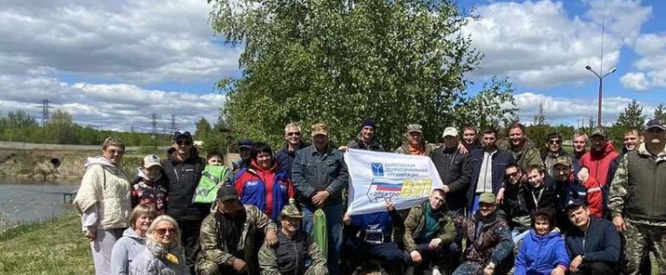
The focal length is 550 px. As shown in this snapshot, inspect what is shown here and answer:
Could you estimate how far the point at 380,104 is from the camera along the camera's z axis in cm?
1079

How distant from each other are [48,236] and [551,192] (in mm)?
12376

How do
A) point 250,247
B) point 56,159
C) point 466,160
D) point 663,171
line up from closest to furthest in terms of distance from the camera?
point 663,171, point 250,247, point 466,160, point 56,159

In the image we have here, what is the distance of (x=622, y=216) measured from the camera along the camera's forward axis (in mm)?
5265

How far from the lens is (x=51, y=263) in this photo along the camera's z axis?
31.1 ft

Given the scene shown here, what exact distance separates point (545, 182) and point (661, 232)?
1428 millimetres

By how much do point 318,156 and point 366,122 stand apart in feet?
3.52

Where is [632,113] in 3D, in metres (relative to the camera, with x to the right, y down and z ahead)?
(20.75, -1.71, 35.47)

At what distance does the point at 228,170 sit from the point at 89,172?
1.82 metres

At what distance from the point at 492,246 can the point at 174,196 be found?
3.87 m

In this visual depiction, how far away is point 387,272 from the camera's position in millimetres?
6989

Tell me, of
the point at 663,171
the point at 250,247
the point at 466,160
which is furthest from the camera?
the point at 466,160

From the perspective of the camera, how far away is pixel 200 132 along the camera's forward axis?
63488 mm

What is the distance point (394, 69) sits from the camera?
10.8 meters

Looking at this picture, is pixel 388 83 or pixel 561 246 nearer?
pixel 561 246

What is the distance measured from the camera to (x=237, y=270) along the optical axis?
18.7ft

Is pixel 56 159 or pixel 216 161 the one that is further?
pixel 56 159

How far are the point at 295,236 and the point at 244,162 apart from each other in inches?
49.6

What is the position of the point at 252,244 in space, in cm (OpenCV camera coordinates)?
(-85, 116, 603)

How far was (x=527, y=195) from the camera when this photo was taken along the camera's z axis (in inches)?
251

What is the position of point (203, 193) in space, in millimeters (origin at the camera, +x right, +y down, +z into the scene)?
(-1510, 678, 6737)

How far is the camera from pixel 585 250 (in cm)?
536

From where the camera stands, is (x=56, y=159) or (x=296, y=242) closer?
(x=296, y=242)
